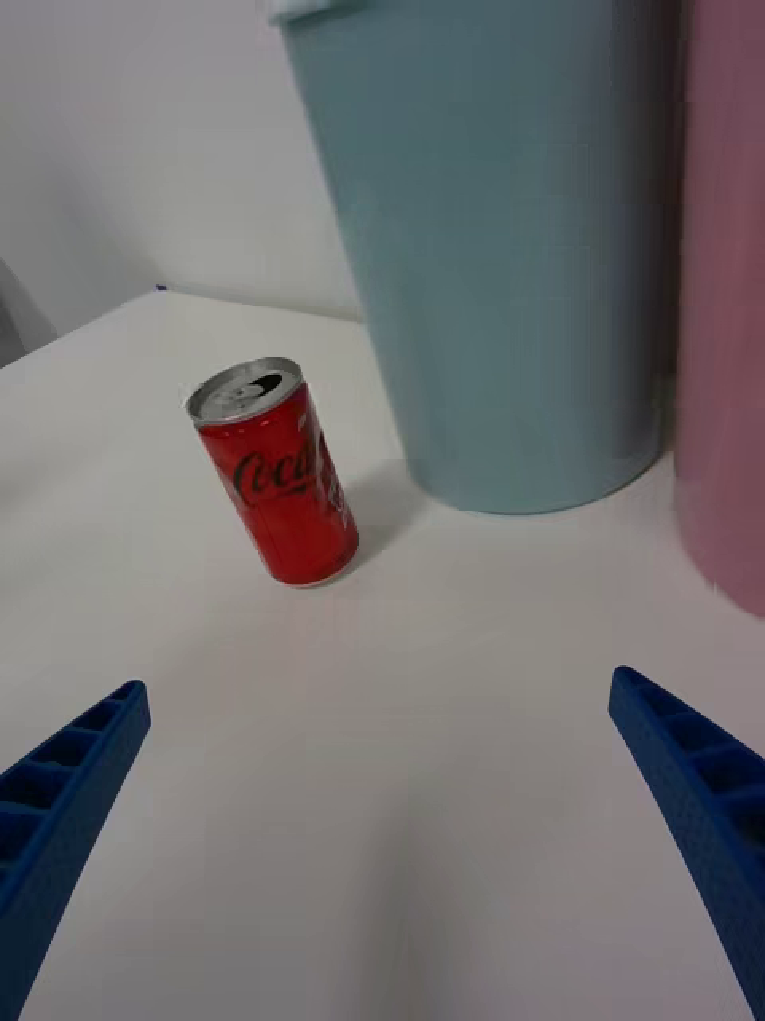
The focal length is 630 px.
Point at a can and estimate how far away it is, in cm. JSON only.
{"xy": [276, 471], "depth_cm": 27.2}
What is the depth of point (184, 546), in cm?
36.9
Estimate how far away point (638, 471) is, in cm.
31.8
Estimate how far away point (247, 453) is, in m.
0.265
